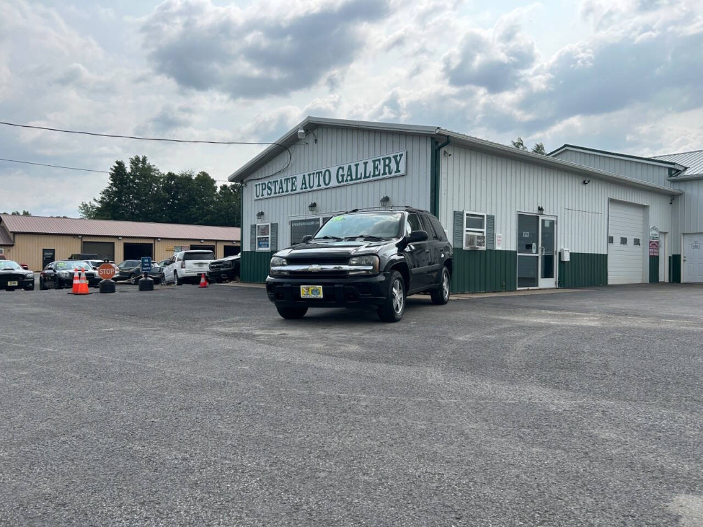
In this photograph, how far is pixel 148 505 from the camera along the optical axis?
2391 millimetres

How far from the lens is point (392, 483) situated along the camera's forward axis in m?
2.61

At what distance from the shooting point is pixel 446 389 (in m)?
4.38

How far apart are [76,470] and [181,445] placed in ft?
1.78

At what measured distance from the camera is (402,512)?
2332mm

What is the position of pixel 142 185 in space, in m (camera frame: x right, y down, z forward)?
(-29.52, -10.98, 78.12)

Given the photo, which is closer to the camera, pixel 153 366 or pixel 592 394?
pixel 592 394

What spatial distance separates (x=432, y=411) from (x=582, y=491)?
4.45 ft

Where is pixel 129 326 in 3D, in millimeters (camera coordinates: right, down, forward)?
(-3237, 926, 8078)

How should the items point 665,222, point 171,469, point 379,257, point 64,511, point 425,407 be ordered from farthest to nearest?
1. point 665,222
2. point 379,257
3. point 425,407
4. point 171,469
5. point 64,511

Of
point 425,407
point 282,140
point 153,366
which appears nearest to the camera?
point 425,407

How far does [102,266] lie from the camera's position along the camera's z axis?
1612 centimetres

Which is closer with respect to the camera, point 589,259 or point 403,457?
point 403,457

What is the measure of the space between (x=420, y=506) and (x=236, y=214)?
74.6 metres

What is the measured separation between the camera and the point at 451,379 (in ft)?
15.4

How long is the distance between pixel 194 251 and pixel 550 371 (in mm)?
20189

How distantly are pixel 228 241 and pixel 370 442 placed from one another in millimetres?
47011

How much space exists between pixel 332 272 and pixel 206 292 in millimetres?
8430

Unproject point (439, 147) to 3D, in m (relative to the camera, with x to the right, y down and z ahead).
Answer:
(2.20, -2.90, 13.89)

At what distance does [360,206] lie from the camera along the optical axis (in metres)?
16.2

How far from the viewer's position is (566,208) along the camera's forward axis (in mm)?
18109

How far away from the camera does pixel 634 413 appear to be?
3744mm

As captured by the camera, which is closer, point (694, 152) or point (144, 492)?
point (144, 492)
